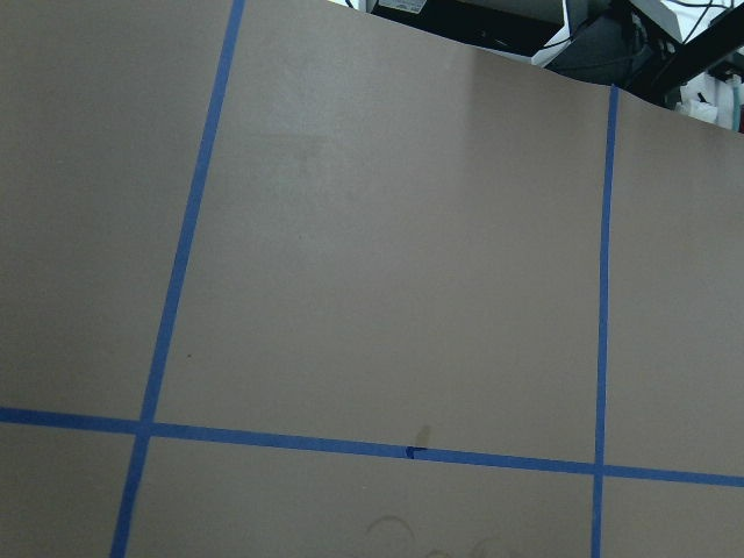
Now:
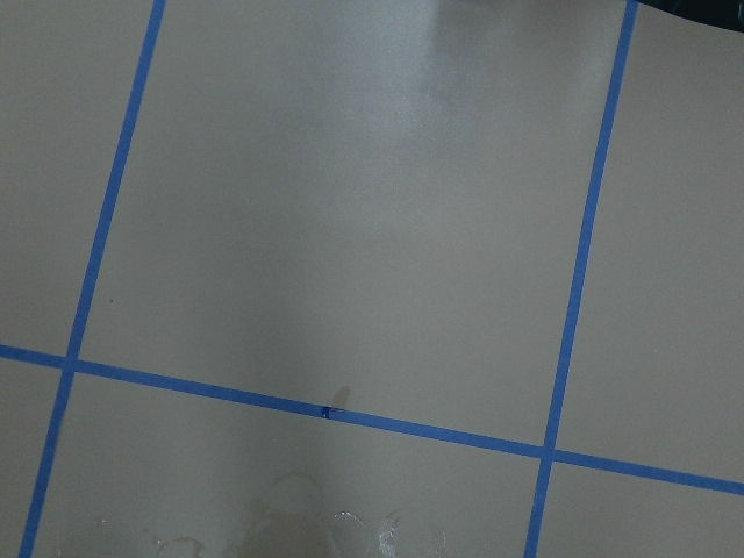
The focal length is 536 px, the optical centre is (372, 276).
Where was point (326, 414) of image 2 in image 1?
[410, 454]
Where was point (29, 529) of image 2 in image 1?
out of view
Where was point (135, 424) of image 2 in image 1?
[220, 487]
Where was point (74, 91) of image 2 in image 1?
[140, 142]
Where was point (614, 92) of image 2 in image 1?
[609, 157]
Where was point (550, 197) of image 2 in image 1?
[574, 243]
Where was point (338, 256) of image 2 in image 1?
[408, 300]
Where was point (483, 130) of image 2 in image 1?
[516, 187]
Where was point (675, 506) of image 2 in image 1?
[697, 504]
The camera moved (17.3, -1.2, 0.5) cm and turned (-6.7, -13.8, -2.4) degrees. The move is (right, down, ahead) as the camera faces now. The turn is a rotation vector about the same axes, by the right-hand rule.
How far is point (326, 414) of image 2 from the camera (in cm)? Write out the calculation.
Match in image 1: (410, 454)
Lens distortion: small
With the camera's turn undone = (410, 454) rotated by (6.7, 13.8, 2.4) degrees = (535, 397)
Parallax in x = 535 − 326 = 209 px
Pixels from centre = 535 − 372 = 163 px
Depth = (focal length × move right − pixels from centre × move ahead) ÷ parallax = (536 × 17.3 − 163 × 0.5) ÷ 209 = (9272.8 − 81.5) ÷ 209 = 9191.3 ÷ 209 = 44.0 cm
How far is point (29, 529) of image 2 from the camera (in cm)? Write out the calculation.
Match in image 1: out of view, so can't triangulate
Depth by eye ≈ 42.5 cm
